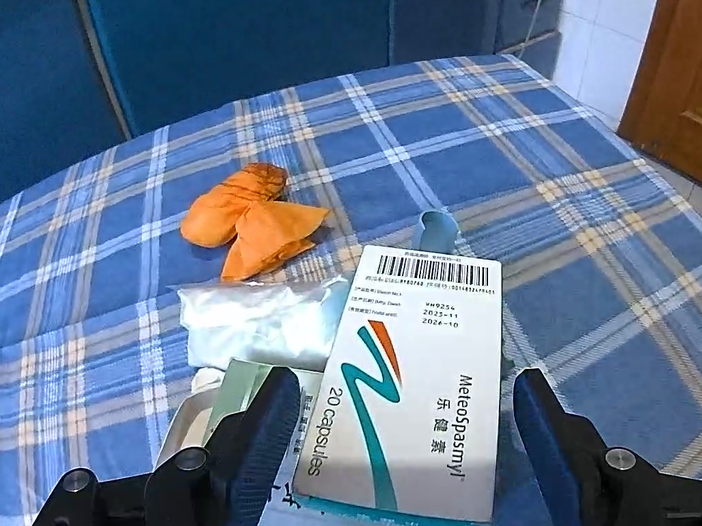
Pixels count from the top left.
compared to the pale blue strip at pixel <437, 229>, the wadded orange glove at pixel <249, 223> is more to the left in this shot.
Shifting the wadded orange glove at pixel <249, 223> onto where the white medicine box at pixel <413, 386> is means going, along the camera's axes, 7.5 centimeters to the right, 5.2 centimeters down and 7.4 centimeters back.
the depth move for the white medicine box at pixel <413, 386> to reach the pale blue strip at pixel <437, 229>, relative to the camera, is farther
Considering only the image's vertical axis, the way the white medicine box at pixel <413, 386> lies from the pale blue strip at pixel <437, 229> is down.
